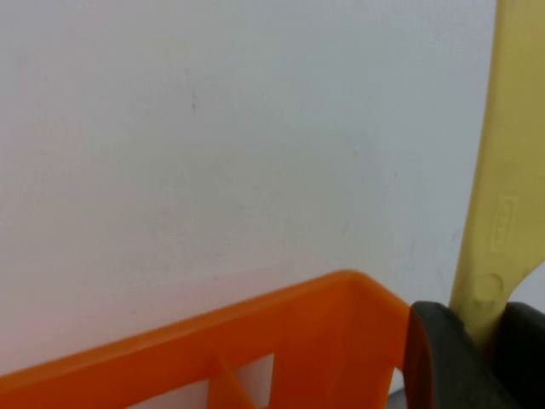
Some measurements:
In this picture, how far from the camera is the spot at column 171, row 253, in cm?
20.8 centimeters
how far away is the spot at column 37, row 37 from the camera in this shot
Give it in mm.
153 millimeters
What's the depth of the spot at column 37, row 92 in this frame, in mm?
159 millimeters
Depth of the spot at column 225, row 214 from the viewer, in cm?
21.4 centimeters
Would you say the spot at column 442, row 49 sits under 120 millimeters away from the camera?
no
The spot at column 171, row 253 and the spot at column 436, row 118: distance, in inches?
5.8 inches
